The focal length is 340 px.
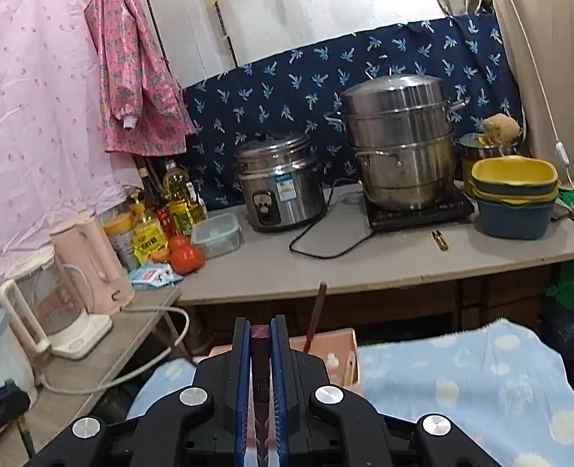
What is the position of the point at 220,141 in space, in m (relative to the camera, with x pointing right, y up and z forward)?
(-0.247, 0.349, 1.260)

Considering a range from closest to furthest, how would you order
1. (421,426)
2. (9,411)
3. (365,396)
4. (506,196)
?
(421,426) < (9,411) < (365,396) < (506,196)

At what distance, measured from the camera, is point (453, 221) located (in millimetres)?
827

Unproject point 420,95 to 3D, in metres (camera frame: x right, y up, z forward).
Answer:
(0.310, 0.315, 0.712)

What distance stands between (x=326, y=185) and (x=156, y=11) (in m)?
1.02

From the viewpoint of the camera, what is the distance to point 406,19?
1.03 m

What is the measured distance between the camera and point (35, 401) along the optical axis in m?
0.48

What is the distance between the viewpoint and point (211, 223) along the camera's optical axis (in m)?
1.07

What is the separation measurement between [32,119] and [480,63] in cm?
139.8

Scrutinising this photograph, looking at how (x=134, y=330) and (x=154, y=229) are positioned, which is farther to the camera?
(x=154, y=229)

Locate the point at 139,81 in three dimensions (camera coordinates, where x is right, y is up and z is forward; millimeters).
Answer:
(-494, 523, 1027)

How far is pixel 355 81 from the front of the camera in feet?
3.49

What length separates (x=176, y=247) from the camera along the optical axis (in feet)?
3.25

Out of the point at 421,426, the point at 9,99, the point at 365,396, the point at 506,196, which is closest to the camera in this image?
the point at 421,426

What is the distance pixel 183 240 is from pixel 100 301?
0.33 m

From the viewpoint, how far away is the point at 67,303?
0.63m

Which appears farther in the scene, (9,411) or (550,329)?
(550,329)

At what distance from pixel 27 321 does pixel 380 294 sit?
811 millimetres

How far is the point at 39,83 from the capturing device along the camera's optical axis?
2.697ft

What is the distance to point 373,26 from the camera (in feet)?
3.48

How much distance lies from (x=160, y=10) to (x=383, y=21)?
0.89 metres

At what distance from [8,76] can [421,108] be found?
113.4 centimetres

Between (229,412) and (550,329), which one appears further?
(550,329)
